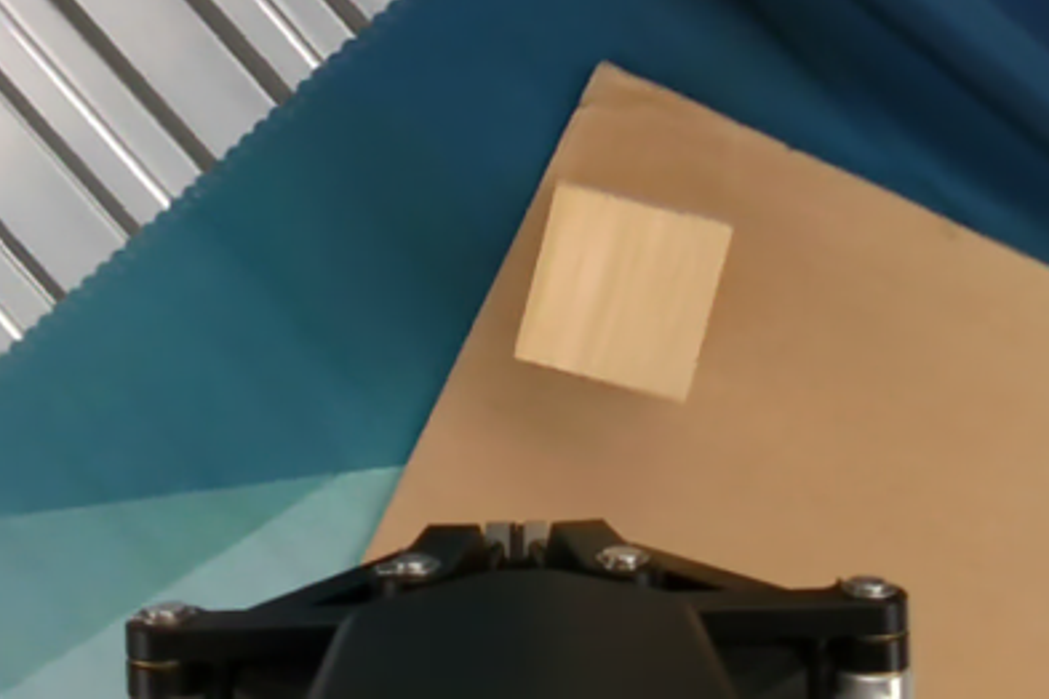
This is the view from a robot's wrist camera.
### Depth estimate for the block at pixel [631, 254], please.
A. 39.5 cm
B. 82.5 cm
A

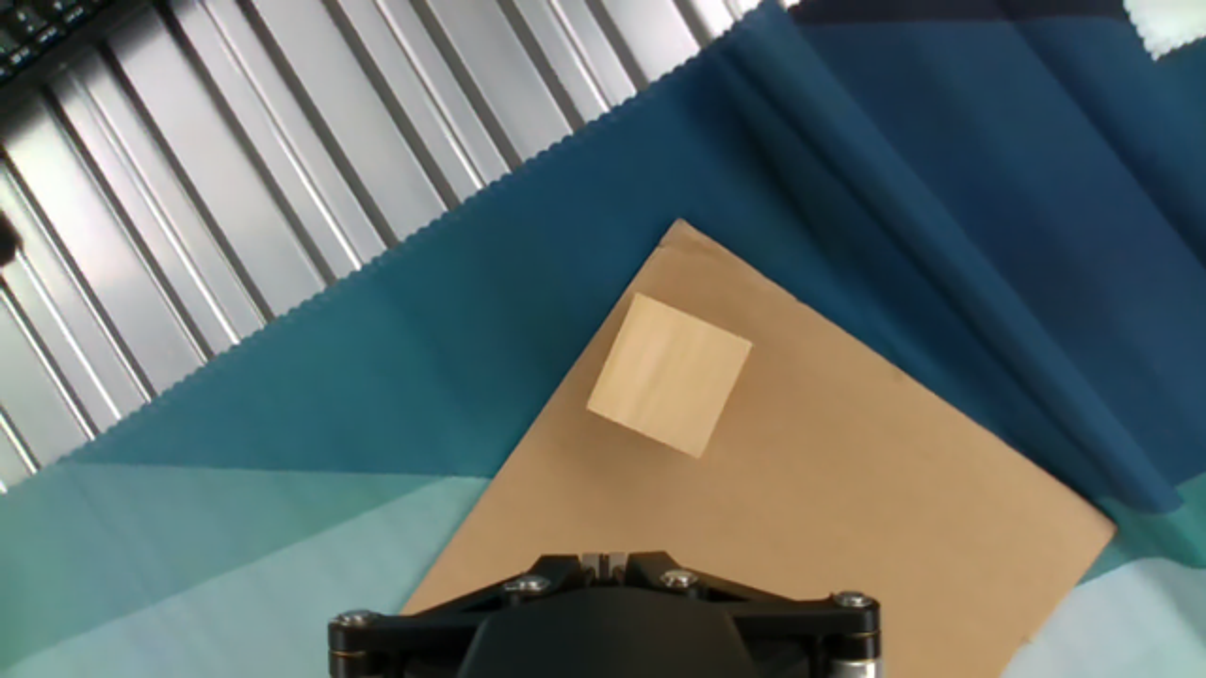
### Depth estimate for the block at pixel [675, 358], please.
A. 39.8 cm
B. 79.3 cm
A

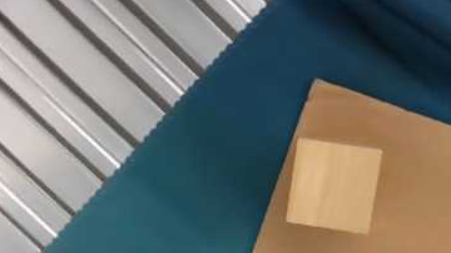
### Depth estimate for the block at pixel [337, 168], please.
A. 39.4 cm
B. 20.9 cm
A

